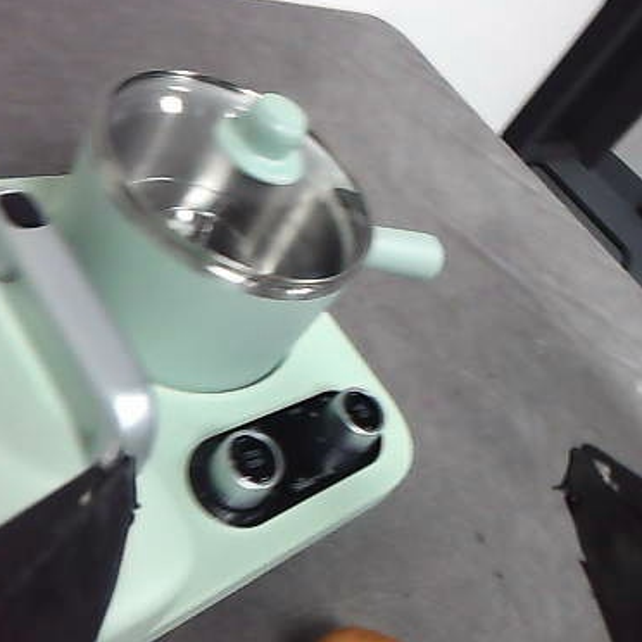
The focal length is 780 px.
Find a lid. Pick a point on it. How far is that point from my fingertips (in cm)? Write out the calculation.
Where the fingertips would meet: pixel (359, 473), depth: about 12.3 cm
Lid: pixel (214, 164), depth: about 40.2 cm
Forward = object depth - fingertip depth = 40.2 - 12.3 = 27.9 cm
Right of the fingertips: about -7.2 cm
Down from the fingertips: about -9.2 cm
Distance = sqrt(forward^2 + right^2 + down^2) = sqrt(27.9^2 + (-7.2)^2 + (-9.2)^2) = 30.2 cm
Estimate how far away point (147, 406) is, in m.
0.313
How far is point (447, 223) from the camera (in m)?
0.813
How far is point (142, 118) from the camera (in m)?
0.405
